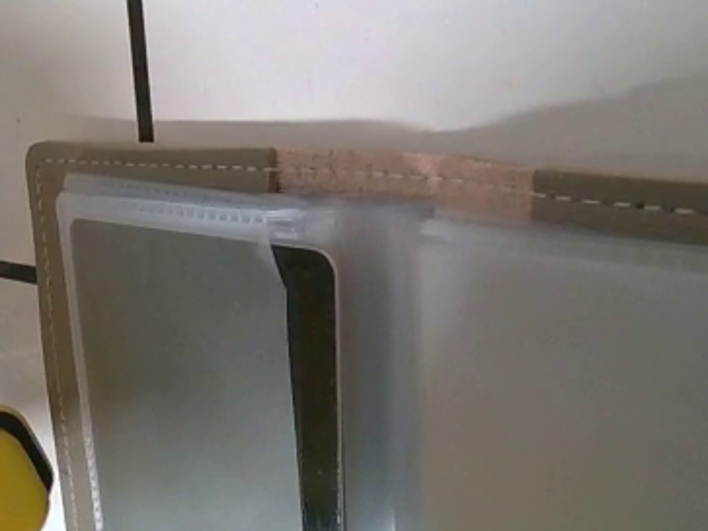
From where the picture was taken, the spot at pixel (699, 260) is about 70mm away.
Between the spot at pixel (463, 356) and the spot at pixel (24, 166), the more distant from the lens is the spot at pixel (24, 166).
The distance from the camera to the spot at pixel (430, 123) is 97mm.
Seen from the camera, the spot at pixel (330, 397) lies at a depth of 98mm.
The depth of the spot at pixel (184, 243) is 110mm.
The distance of the spot at pixel (638, 446) from the spot at pixel (330, 397) is about 38mm.
